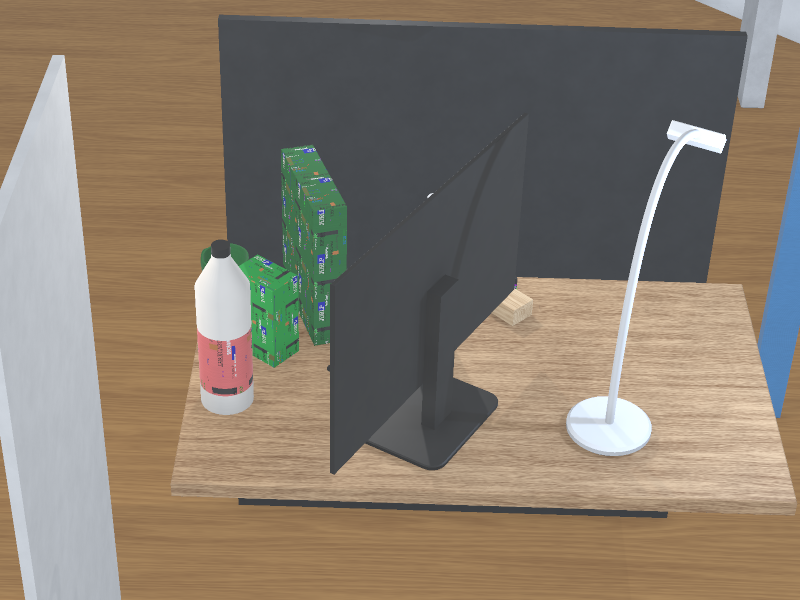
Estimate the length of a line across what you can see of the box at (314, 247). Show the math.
Physical span ≈ 34.4 cm
Opposite edges: (313, 146), (316, 344)
Span in the image = √((316 − 313)² + (344 − 146)²) = 198 px
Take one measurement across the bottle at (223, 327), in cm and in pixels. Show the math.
Physical span ≈ 8.6 cm
Opposite edges: (197, 328), (251, 326)
Span in the image = √((251 − 197)² + (328 − 326)²) = 54 px
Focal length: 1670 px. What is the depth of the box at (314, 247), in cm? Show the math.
Distance = focal length × physical span / span in the image = 1670 × 34.4 / 198 = 290.1 cm
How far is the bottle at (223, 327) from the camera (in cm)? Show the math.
Distance = focal length × physical span / span in the image = 1670 × 8.6 / 54 = 266.0 cm
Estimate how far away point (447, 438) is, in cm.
270.8
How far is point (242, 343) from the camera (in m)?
2.684
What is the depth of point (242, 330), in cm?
266.9
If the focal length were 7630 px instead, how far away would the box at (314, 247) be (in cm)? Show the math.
Distance = focal length × physical span / span in the image = 7630 × 34.4 / 198 = 1325.6 cm
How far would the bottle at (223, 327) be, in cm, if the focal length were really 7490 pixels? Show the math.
Distance = focal length × physical span / span in the image = 7490 × 8.6 / 54 = 1192.9 cm
